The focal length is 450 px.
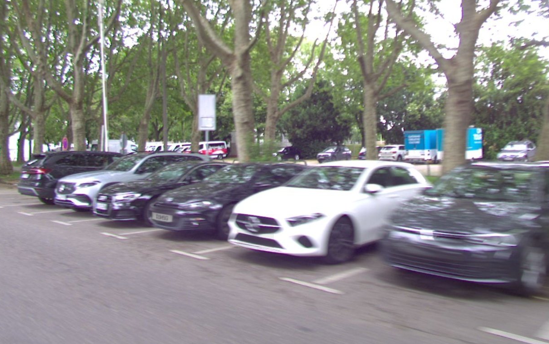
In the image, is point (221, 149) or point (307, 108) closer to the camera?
point (307, 108)

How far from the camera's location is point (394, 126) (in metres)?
41.4

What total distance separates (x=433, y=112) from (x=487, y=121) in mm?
4536

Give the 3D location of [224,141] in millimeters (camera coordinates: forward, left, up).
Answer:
(63519, 6751, 4233)

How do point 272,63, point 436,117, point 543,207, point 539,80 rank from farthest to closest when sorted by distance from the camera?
point 436,117
point 539,80
point 272,63
point 543,207

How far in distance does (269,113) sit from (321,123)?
76.0ft

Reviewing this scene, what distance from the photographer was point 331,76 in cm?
4423

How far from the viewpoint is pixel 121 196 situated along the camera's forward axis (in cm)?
976

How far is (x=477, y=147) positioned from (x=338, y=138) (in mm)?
16360

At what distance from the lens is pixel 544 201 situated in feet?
16.7

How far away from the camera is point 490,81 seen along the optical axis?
115 feet

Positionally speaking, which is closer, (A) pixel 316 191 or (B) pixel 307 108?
(A) pixel 316 191

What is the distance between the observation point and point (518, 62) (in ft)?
64.5

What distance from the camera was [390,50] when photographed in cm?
2090

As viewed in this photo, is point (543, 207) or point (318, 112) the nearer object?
point (543, 207)

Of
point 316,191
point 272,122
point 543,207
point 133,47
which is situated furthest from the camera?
point 133,47

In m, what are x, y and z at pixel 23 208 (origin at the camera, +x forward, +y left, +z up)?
(13.75, 7.11, -0.98)

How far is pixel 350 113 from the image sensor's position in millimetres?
45148

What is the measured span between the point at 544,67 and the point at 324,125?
93.2 feet

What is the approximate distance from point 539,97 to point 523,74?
14.5 metres

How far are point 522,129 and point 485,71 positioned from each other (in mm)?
5878

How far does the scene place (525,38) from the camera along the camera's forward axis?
17.8 m

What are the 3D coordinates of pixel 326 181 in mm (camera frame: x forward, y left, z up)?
(8524, -1006, -169)
